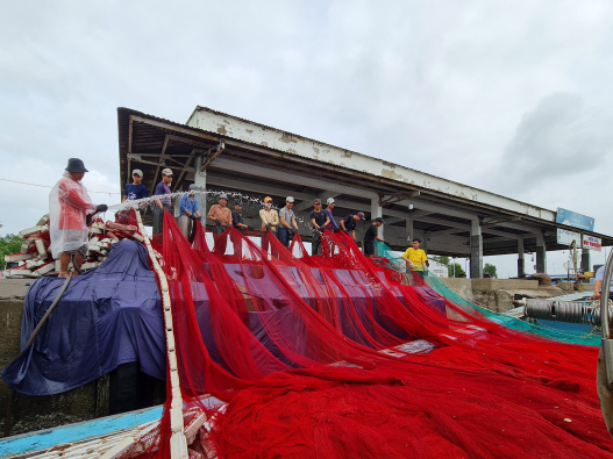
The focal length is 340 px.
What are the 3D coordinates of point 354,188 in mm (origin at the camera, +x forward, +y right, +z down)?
(12355, 1768, -1505)

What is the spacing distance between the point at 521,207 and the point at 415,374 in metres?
19.3

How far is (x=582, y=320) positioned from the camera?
4.20m

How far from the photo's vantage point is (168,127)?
7727 mm

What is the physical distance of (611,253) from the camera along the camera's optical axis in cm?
115

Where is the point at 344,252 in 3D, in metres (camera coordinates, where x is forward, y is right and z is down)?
(5.84, 0.67, 0.40)

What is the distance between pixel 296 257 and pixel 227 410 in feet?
9.96

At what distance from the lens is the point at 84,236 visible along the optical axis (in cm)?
409

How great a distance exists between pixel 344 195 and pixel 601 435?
39.7 ft

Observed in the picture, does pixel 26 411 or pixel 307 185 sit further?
pixel 307 185

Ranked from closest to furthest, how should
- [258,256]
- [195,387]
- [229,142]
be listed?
[195,387], [258,256], [229,142]

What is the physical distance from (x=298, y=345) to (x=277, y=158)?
681 centimetres

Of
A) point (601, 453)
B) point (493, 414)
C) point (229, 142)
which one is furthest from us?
point (229, 142)

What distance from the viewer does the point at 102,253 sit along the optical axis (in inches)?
183

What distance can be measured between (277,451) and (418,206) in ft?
45.5

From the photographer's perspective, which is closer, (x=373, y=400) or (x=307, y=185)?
(x=373, y=400)

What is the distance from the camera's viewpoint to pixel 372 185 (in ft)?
39.9

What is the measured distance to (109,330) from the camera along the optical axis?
3.35m

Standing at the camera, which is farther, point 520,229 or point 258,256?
point 520,229

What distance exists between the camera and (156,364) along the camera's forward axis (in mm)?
3417

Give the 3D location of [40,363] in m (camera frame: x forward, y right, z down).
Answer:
(3.27, -2.53, 1.27)

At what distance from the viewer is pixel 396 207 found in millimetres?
15596

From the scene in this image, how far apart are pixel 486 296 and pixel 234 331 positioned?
10.5m
